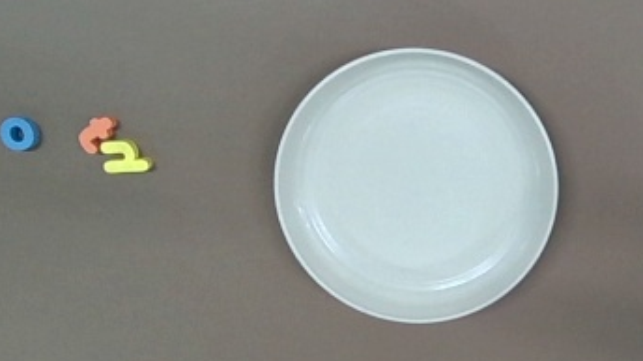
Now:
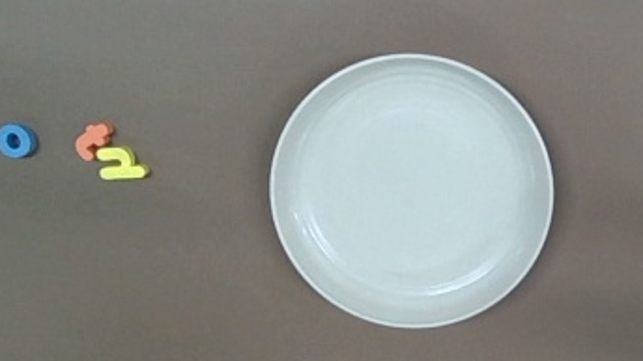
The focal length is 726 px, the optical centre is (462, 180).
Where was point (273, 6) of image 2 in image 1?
[278, 0]
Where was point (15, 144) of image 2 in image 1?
[19, 137]
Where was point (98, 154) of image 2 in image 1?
[101, 147]
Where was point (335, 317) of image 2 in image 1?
[338, 311]
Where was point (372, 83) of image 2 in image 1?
[377, 77]
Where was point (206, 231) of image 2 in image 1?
[210, 224]
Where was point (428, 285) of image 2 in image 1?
[432, 280]
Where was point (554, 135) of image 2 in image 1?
[558, 130]
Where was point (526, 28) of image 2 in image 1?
[531, 23]
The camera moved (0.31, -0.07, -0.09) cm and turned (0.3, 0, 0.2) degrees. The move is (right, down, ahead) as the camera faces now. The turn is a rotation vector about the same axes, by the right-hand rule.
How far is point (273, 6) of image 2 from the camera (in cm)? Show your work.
Match in image 1: (278, 0)
Lens distortion: small
Without the rotation = (278, 0) rotated by (-0.3, 0, -0.2) degrees = (278, 5)
Disparity in x = 278 − 273 = 5 px, too small to triangulate
Depth by eye ≈ 50.5 cm
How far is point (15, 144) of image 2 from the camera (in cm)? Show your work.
Match in image 1: (19, 137)
Lens distortion: small
Without the rotation = (19, 137) rotated by (-0.3, 0, -0.2) degrees = (19, 142)
Disparity in x = 19 − 15 = 4 px, too small to triangulate
Depth by eye ≈ 53.5 cm
